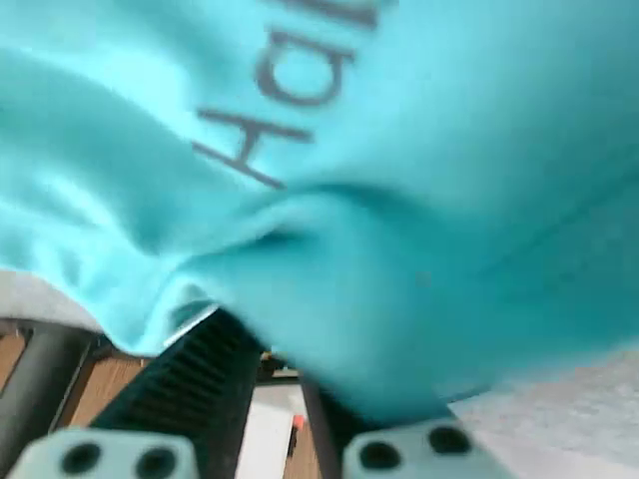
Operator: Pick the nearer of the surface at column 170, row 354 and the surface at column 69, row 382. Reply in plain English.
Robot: The closer one is the surface at column 170, row 354.
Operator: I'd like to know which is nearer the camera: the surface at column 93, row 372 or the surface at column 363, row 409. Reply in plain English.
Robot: Looks like the surface at column 363, row 409.
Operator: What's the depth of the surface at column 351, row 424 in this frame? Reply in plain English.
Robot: I'd say 8.6 centimeters.
